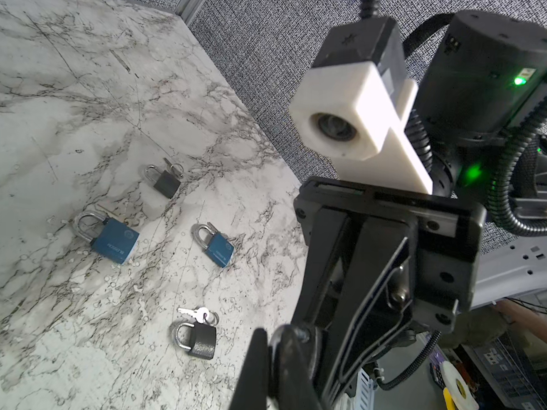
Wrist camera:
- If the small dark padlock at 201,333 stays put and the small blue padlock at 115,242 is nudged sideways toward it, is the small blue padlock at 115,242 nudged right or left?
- Right.
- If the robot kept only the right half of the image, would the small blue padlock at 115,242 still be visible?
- No.
